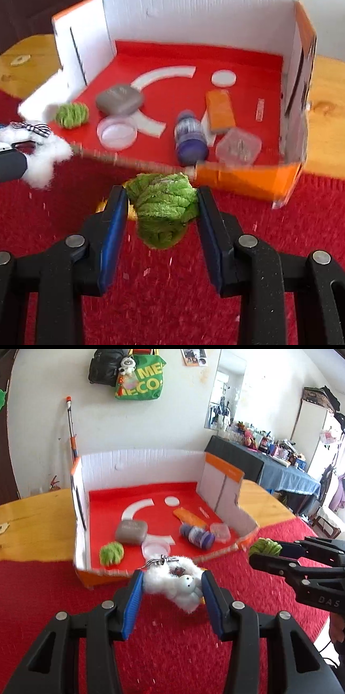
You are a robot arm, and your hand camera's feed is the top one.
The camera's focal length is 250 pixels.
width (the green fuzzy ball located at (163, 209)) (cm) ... 2.8
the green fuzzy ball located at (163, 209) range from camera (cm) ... 9.9
